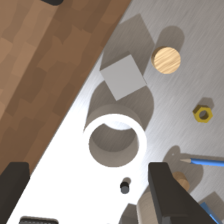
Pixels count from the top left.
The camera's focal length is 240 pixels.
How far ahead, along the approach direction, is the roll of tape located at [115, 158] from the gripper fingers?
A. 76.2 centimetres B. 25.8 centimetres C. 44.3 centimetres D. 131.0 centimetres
B. 25.8 centimetres
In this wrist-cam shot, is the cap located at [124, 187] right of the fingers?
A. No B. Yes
B. Yes
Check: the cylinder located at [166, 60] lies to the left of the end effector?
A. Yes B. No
B. No
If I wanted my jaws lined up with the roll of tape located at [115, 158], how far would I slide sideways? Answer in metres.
Right: 0.016 metres.
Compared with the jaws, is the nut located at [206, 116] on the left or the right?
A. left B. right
B. right
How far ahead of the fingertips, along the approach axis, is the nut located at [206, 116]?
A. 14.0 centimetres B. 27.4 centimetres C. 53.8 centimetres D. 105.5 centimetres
B. 27.4 centimetres
